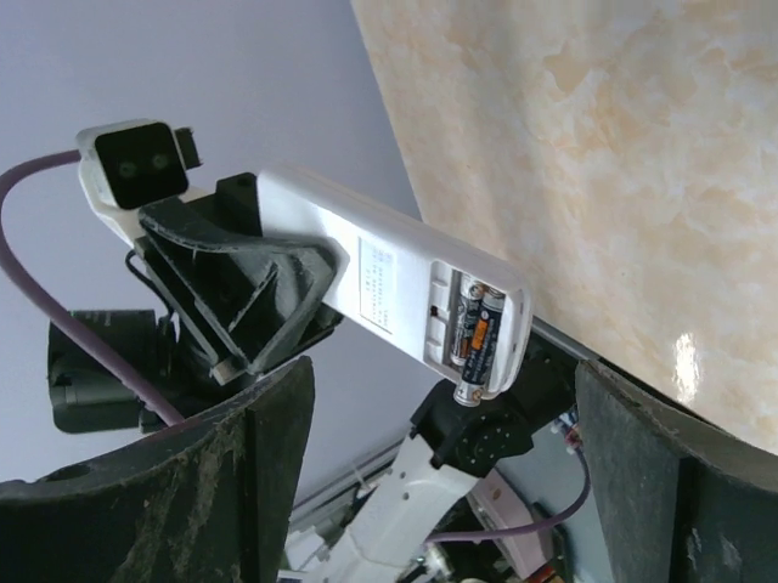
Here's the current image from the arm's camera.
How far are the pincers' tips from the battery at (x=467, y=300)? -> 39 mm
